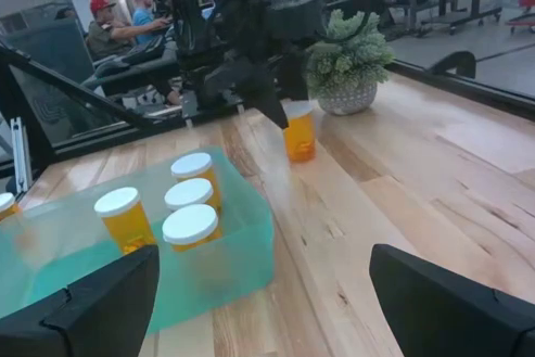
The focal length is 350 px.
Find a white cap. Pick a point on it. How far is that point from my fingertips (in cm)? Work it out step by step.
Where the fingertips would meet: pixel (267, 257), depth ≈ 10.9 cm
White cap: pixel (191, 222), depth ≈ 27.1 cm
Ahead = object depth - fingertip depth = 27.1 - 10.9 = 16.2 cm
Right of the fingertips ≈ -4.3 cm
Down from the fingertips ≈ 0.1 cm
Straight-line distance = sqrt(ahead^2 + right^2 + down^2) = sqrt(16.2^2 + (-4.3)^2 + 0.1^2) = 16.8 cm
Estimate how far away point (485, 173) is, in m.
0.350
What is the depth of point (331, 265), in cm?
29.5
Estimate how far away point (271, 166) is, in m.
0.476
